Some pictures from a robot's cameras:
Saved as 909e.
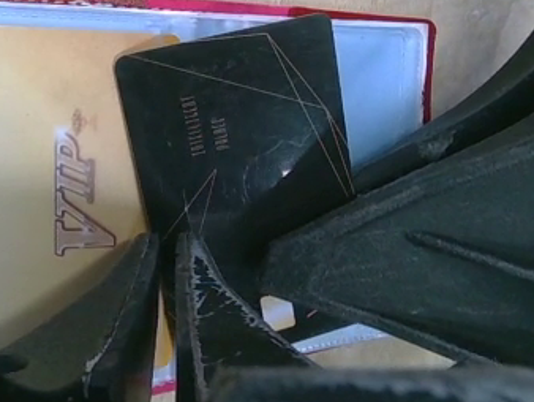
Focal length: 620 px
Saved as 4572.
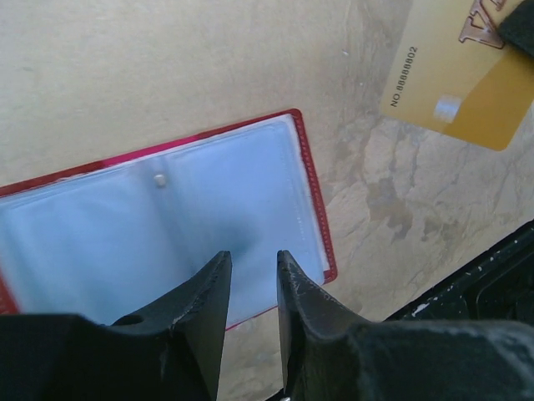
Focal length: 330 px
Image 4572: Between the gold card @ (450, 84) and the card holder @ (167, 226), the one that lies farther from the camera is the card holder.
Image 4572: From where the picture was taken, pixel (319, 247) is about 19.7 centimeters away.
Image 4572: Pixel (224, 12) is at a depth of 15.5 centimeters.
